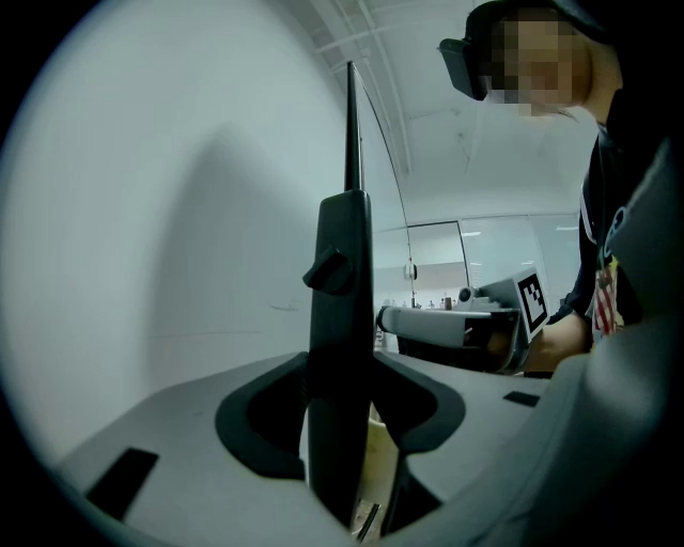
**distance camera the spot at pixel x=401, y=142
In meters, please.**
Approx. 1.95m.

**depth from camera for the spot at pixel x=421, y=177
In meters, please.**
Approx. 2.34m.

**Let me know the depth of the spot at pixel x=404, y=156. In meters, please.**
Approx. 2.18m.

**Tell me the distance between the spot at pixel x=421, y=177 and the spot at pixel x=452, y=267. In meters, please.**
Approx. 1.56m.

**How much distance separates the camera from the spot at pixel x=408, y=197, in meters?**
Approx. 2.40m.

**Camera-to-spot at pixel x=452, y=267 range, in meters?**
Approx. 2.09m.

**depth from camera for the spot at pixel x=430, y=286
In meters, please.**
Approx. 2.20m.

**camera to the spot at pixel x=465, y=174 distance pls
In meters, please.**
Approx. 2.04m.

